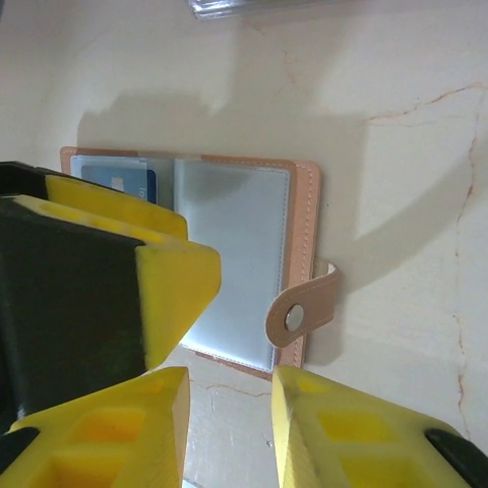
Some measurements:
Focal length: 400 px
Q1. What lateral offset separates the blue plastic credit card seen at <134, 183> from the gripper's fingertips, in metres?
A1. left 0.049 metres

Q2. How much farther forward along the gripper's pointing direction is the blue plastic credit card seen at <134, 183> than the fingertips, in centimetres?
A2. roughly 12.8 centimetres

